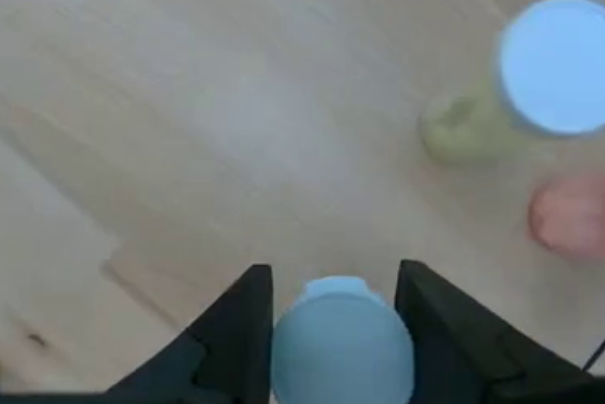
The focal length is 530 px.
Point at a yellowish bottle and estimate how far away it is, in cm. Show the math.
Pixel: (555, 89)
Edges: (509, 23), (539, 138)
Span in pixels = √((539 - 509)² + (138 - 23)²) = 119 px
Actual span ≈ 2.3 cm
Depth = focal length · actual span / span in pixels = 530 · 2.3 / 119 = 10.2 cm
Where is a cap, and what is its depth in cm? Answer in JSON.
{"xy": [566, 58], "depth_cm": 9.7}
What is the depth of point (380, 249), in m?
0.16
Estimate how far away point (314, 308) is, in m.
0.09
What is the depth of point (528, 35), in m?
0.10
